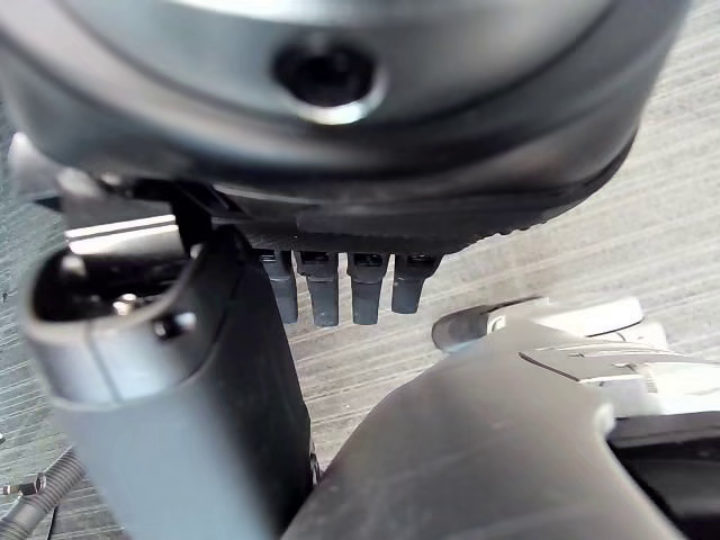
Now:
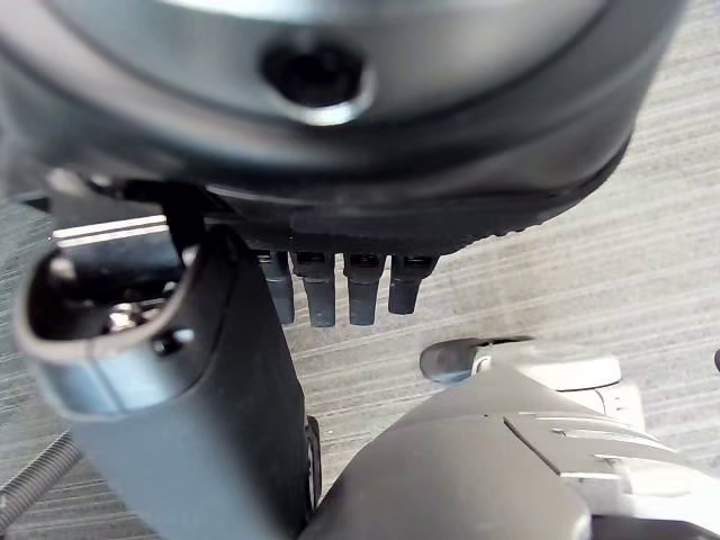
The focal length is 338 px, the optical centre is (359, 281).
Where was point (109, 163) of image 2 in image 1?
moved
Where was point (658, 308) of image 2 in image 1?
[676, 260]
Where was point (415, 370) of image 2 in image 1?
[427, 341]
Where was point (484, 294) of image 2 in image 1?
[492, 259]
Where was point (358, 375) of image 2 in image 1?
[371, 350]
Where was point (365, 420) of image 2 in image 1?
[381, 393]
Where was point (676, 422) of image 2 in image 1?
hidden
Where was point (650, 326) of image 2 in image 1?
[668, 279]
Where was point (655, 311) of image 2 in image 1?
[673, 262]
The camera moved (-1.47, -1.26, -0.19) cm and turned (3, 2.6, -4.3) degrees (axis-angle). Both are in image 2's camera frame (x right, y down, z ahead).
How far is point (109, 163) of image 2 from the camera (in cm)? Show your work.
Same point in image 1: it moved, so can't triangulate
Depth by eye ≈ 5.2 cm
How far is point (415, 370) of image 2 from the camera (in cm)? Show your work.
Same point in image 1: (427, 341)
Lens distortion: small
Corrected for the turn = (427, 341) rotated by (-3, -2.6, 4.3) degrees = (406, 363)
Disparity in x = 406 - 415 = -9 px, too small to triangulate
Depth by eye ≈ 58.6 cm
